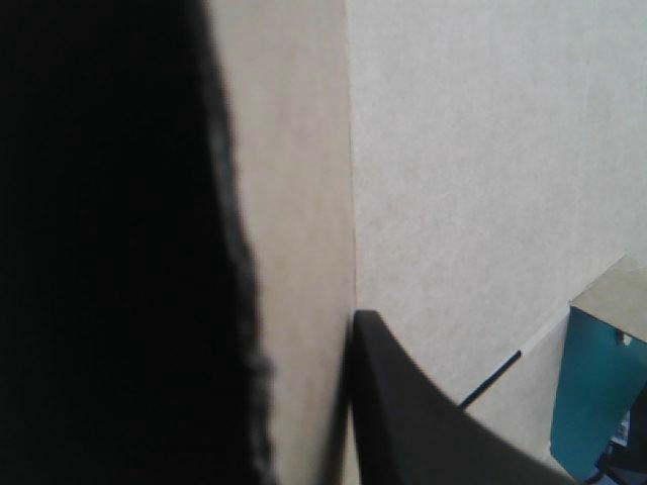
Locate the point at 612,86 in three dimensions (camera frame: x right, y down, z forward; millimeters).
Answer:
(165, -74, 284)

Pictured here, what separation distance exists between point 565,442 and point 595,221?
0.490ft

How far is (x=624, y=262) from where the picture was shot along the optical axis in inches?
14.83

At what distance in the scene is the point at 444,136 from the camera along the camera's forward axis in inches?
6.84

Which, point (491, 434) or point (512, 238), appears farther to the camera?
point (512, 238)

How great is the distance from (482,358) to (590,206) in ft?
0.432

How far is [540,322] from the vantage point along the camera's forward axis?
0.283 metres

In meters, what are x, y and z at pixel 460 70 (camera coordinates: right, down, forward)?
(0.048, -0.050, 0.172)

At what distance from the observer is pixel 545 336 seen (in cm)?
29.7

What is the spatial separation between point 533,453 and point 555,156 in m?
0.202

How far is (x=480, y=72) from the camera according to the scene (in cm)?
18.1

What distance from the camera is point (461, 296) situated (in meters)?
0.209

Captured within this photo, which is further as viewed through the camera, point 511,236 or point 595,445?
point 595,445

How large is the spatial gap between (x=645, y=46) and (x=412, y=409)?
33.2 cm

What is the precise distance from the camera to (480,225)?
8.19 inches

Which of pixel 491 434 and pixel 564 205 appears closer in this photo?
pixel 491 434

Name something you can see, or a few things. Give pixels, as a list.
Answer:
- board (302,202)

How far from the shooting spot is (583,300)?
1.052 feet
